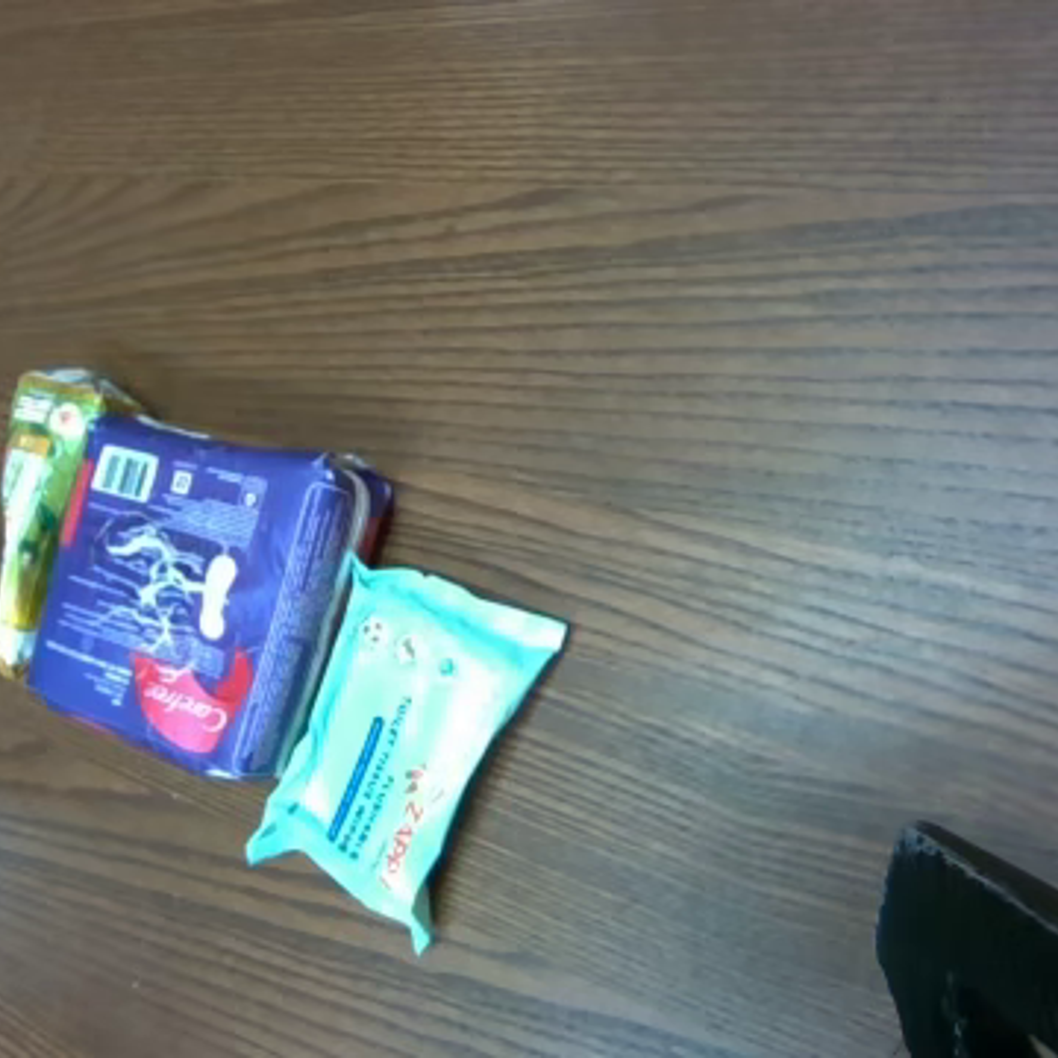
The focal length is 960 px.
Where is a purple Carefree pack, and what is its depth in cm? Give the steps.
Position in the image: (218, 527)
Edge pixels: (133, 740), (249, 448)
Apparent span = √((249 - 133)² + (740 - 448)²) = 314 px
Real span ≈ 11.9 cm
Distance from the camera = focal length · real span / apparent span = 960 · 11.9 / 314 = 36.4 cm
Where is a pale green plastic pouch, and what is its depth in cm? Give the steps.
Position in the image: (439, 650)
Edge pixels: (351, 892), (461, 589)
Apparent span = √((461 - 351)² + (892 - 589)²) = 322 px
Real span ≈ 11.9 cm
Distance from the camera = focal length · real span / apparent span = 960 · 11.9 / 322 = 35.5 cm
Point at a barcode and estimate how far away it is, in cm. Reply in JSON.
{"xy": [124, 468], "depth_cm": 38.5}
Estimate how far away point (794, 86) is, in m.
0.34
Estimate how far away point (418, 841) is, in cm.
33.2
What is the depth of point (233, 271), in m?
0.45
